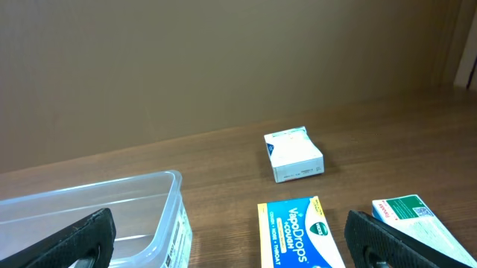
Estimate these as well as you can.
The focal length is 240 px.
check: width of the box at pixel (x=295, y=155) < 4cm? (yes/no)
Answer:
no
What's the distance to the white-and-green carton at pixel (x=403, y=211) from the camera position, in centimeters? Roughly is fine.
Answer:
approx. 27cm
